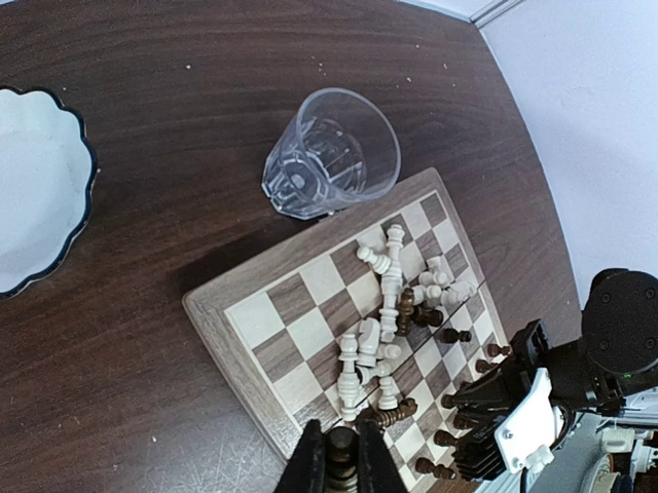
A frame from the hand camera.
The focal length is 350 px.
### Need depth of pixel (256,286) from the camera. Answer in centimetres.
About 24.0 centimetres

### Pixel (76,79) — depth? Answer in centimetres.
About 20.3 centimetres

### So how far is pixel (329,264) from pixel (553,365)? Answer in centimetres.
About 19.7 centimetres

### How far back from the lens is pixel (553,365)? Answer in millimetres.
About 225 millimetres

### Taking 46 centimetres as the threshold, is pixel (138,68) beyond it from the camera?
No

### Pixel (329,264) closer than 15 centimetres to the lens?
No

